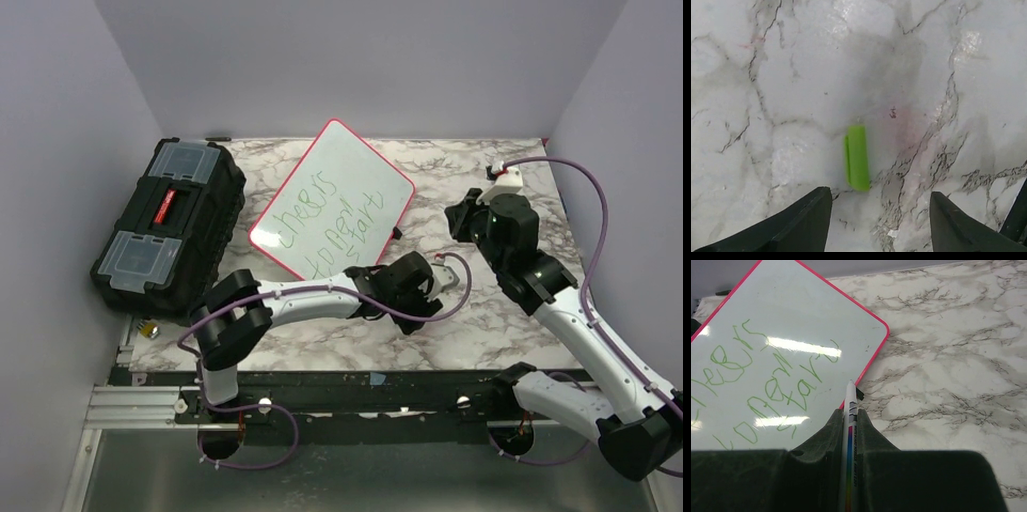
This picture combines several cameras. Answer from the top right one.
(1) Tell me how long the green cap at (857,157) is, end to end. (Unit: cm) Answer in a sentence.
Solution: It comes to about 4.2 cm.
(2) width of the green cap at (857,157) in cm? Tell me briefly.
Solution: Just about 1.6 cm.
(3) Where along the depth axis is the green cap at (857,157), counting from the camera in cm? Answer in a sentence.
Solution: The depth is 19.6 cm.
